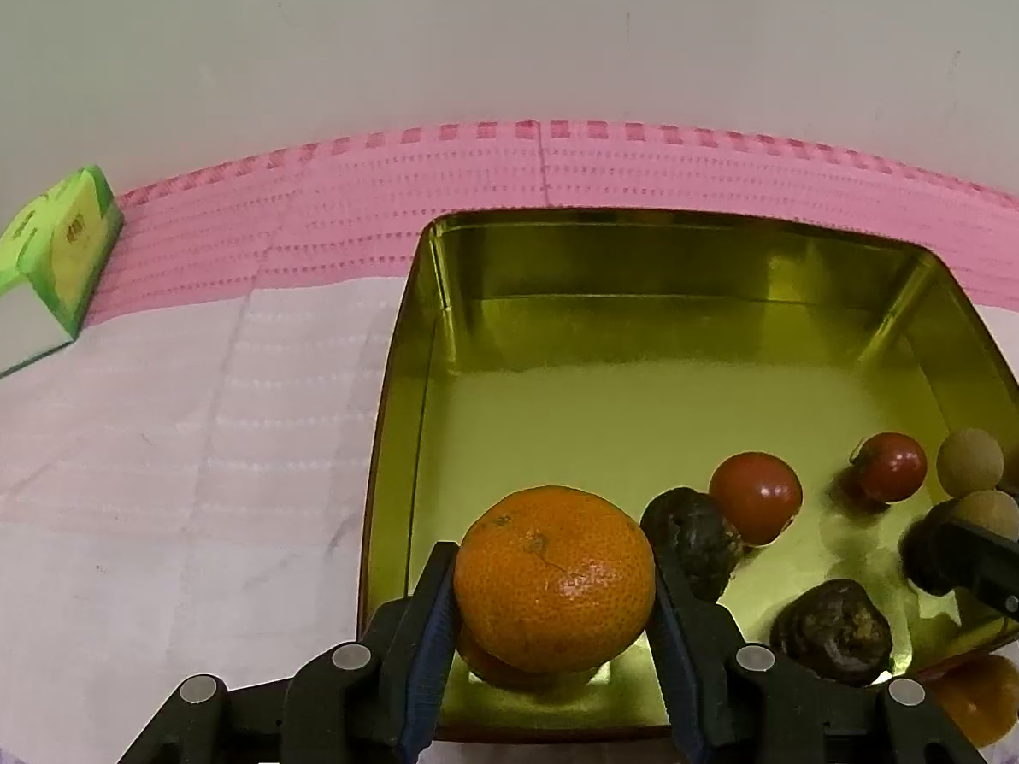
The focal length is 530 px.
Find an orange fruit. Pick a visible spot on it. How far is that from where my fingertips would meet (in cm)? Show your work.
Where the fingertips would meet: at (547, 554), depth ≈ 13.1 cm
Orange fruit: at (555, 567), depth ≈ 9.3 cm
Forward = object depth - fingertip depth = 9.3 - 13.1 = -3.8 cm
Right of the fingertips ≈ 0.2 cm
Down from the fingertips ≈ -0.7 cm
Total distance = √(forward² + right² + down²) = √((-3.8)² + 0.2² + (-0.7)²) = 3.9 cm
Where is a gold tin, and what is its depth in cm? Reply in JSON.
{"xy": [602, 352], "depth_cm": 21.3}
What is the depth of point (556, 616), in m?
0.090
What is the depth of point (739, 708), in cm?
6.8
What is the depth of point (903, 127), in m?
0.303
